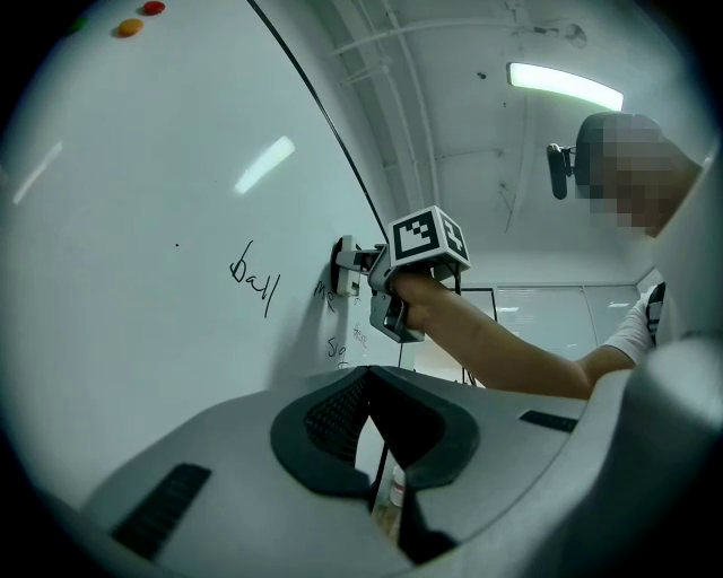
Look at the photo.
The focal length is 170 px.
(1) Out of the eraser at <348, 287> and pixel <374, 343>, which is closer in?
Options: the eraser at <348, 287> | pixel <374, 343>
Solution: the eraser at <348, 287>
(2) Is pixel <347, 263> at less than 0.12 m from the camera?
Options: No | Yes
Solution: No
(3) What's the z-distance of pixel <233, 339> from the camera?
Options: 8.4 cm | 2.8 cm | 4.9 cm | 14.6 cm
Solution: 14.6 cm
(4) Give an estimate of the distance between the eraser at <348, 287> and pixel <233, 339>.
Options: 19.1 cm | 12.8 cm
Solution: 19.1 cm
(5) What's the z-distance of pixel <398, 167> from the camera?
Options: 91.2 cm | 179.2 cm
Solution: 179.2 cm
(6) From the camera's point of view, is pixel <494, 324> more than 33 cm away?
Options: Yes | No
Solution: No
